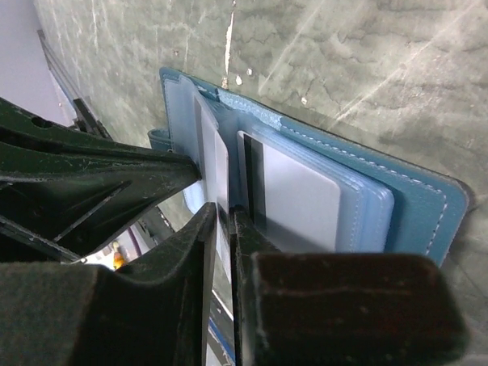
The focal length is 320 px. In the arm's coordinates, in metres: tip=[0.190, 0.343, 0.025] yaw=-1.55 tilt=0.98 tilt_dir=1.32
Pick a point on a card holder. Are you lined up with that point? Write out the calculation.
Card holder: at (431, 200)
Where the gripper would land if lowered straight down: (252, 194)
Error right in the picture ~ 0.071 m
Error up in the picture ~ 0.052 m
Picture right, in the arm's axes = (cos(yaw), sin(yaw)) = (cos(-1.55), sin(-1.55)) = (0.021, -1.000)
Picture up, in the arm's axes = (-sin(yaw), cos(yaw)) = (1.000, 0.021)
Move = error right * picture right + error up * picture up = 0.071 * (0.021, -1.000) + 0.052 * (1.000, 0.021) = (0.053, -0.070) m
Target = tip + move = (0.190, 0.343) + (0.053, -0.070) = (0.243, 0.273) m
Distance to move = sqrt(0.053**2 + (-0.070)**2) = 0.088 m
Lined up (within 0.02 m)? 0.088 >= 0.02, so no
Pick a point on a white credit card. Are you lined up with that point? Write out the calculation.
White credit card: at (292, 200)
Where the gripper would land if lowered straight down: (252, 194)
Error right in the picture ~ 0.033 m
Error up in the picture ~ 0.024 m
Picture right, in the arm's axes = (cos(yaw), sin(yaw)) = (cos(-1.55), sin(-1.55)) = (0.021, -1.000)
Picture up, in the arm's axes = (-sin(yaw), cos(yaw)) = (1.000, 0.021)
Move = error right * picture right + error up * picture up = 0.033 * (0.021, -1.000) + 0.024 * (1.000, 0.021) = (0.025, -0.032) m
Target = tip + move = (0.190, 0.343) + (0.025, -0.032) = (0.215, 0.311) m
Distance to move = sqrt(0.025**2 + (-0.032)**2) = 0.041 m
Lined up (within 0.02 m)? 0.041 >= 0.02, so no
